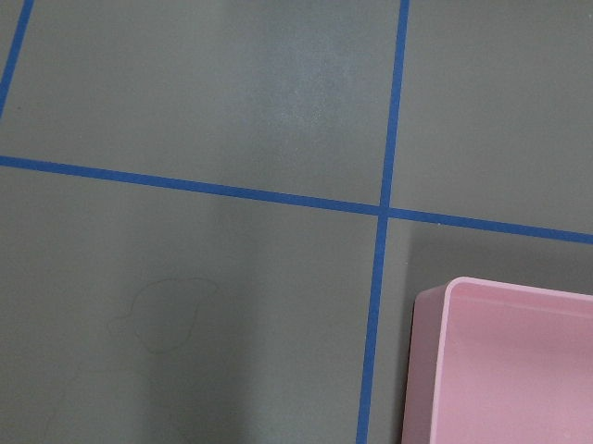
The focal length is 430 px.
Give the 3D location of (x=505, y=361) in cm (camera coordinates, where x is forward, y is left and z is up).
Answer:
(41.1, -20.0, -13.5)

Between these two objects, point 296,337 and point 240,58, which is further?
point 240,58

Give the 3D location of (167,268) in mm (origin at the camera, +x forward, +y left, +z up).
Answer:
(415, 126, -47)

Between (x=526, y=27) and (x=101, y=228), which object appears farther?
(x=526, y=27)

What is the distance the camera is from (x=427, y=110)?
45.2 centimetres

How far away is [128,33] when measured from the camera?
17.85 inches

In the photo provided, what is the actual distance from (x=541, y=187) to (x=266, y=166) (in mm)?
285

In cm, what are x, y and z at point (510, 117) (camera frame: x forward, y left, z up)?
(45.4, -22.5, 11.0)

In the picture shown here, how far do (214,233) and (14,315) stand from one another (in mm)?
202

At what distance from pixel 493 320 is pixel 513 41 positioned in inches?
11.94

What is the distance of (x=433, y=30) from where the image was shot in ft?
1.534

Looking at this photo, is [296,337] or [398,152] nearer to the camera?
[296,337]

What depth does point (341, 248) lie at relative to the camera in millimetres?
425

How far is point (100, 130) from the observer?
0.435 metres

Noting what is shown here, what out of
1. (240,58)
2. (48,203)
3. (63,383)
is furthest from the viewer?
(240,58)

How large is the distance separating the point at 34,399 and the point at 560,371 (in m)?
0.495

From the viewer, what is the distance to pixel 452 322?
0.413m

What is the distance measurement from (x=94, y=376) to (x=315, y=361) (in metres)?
0.206

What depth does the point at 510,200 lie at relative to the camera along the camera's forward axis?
43.9 cm

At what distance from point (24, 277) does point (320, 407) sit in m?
0.307

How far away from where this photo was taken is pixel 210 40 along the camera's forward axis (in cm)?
45.5

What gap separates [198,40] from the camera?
455 mm

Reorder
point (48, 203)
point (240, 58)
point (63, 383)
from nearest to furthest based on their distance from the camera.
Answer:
point (63, 383) < point (48, 203) < point (240, 58)
